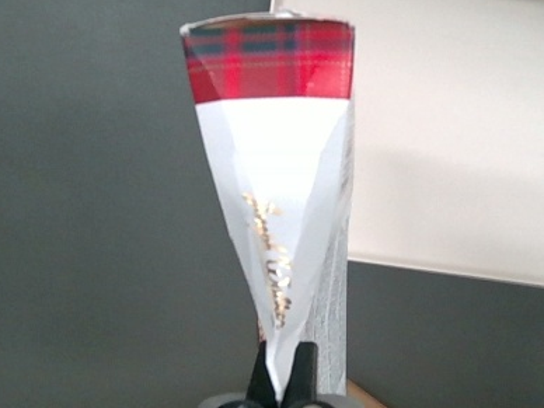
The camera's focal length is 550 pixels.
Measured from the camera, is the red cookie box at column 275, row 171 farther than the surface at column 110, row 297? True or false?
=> False.
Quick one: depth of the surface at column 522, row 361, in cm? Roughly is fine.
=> Close to 53 cm.
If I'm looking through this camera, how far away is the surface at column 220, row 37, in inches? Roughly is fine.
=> Roughly 6 in from the viewpoint.
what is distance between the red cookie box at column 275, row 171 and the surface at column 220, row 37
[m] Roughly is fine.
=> It's about 0.04 m.
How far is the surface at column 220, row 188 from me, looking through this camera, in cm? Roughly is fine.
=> 15 cm or so.
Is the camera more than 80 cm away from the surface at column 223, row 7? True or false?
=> False.
